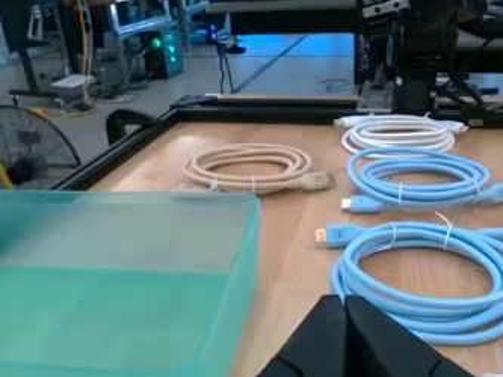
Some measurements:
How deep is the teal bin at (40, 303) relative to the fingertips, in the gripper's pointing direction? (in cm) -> 23 cm
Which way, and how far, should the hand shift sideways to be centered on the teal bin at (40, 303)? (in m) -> Left: 0.20 m
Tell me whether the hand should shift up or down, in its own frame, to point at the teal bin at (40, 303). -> Down
